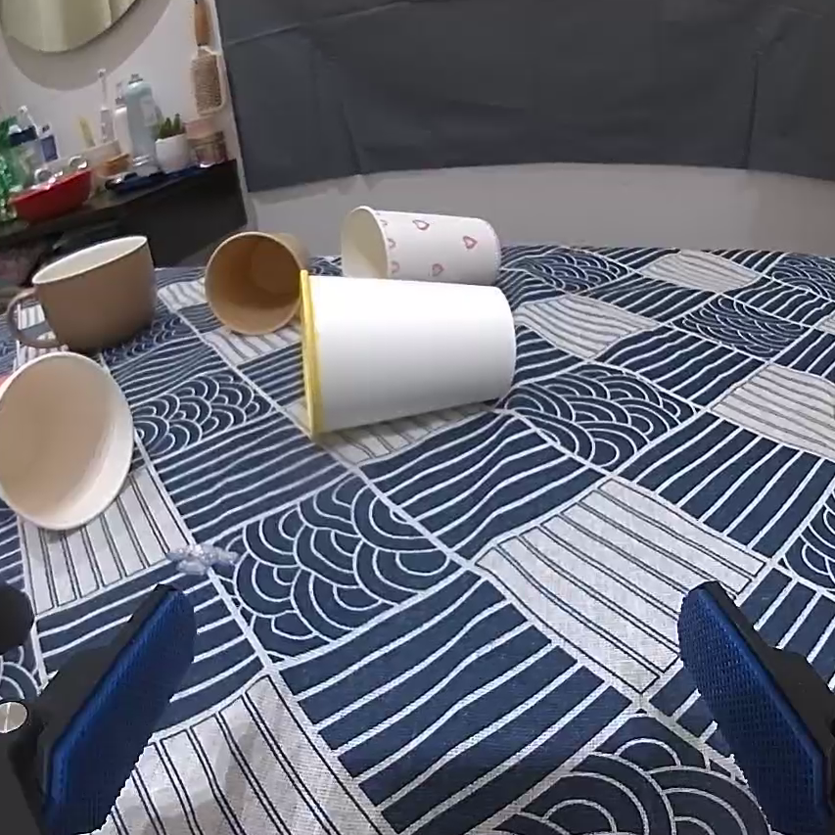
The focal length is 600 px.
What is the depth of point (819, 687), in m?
0.07
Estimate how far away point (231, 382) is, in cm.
33.8
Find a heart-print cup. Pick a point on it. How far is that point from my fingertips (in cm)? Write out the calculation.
Where the fingertips would meet: at (433, 587), depth ≈ 12.9 cm
Heart-print cup: at (423, 246), depth ≈ 36.1 cm
Forward = object depth - fingertip depth = 36.1 - 12.9 = 23.2 cm
Right of the fingertips ≈ -0.4 cm
Down from the fingertips ≈ -14.4 cm
Total distance = √(forward² + right² + down²) = √(23.2² + (-0.4)² + (-14.4)²) = 27.3 cm
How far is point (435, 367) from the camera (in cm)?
25.3
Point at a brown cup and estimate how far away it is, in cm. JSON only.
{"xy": [253, 282], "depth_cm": 41.2}
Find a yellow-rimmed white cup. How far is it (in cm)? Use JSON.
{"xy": [407, 354], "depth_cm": 24.7}
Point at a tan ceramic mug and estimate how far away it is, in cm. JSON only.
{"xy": [93, 302], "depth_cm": 38.5}
